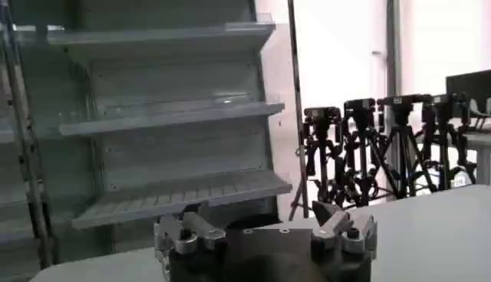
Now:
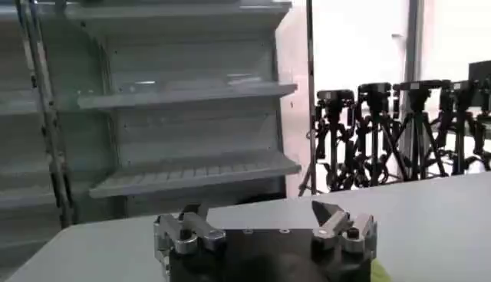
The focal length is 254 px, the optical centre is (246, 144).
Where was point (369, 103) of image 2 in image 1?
[355, 119]
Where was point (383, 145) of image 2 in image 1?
[371, 160]
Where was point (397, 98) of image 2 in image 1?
[382, 113]
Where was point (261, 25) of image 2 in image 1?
[247, 47]
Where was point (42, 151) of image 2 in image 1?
[19, 180]
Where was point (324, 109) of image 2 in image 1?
[311, 126]
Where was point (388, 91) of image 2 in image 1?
[372, 106]
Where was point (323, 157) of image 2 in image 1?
[313, 174]
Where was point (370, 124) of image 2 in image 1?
[357, 139]
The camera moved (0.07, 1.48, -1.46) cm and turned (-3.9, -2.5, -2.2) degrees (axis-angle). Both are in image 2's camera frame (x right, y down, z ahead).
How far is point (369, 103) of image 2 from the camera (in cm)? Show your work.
In image 1: (355, 119)
Lens distortion: small
Corrected for the turn = (355, 119) rotated by (3.9, 2.5, 2.2) degrees = (371, 105)
Disparity in x = 371 − 369 = 2 px, too small to triangulate
Estimated depth ≈ 137.7 cm
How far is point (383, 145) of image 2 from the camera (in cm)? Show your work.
In image 1: (371, 160)
Lens distortion: small
Corrected for the turn = (371, 160) rotated by (3.9, 2.5, 2.2) degrees = (384, 148)
Disparity in y = 148 − 145 = 3 px, too small to triangulate
Estimated depth ≈ 150.9 cm
